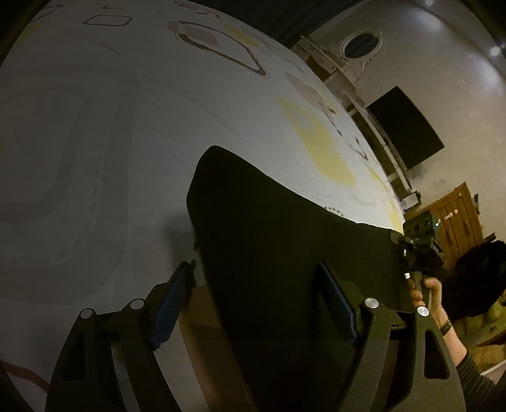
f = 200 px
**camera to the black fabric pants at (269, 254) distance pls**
about 104mm

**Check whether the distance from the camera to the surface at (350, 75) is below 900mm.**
no

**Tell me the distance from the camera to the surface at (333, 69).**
about 1737mm

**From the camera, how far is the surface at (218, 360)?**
about 89mm

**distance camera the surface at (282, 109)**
about 329mm

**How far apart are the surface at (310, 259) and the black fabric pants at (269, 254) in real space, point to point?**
about 31mm

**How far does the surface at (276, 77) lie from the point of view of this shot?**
about 439mm

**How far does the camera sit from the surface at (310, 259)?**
about 116mm

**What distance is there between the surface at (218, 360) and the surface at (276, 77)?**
about 564mm

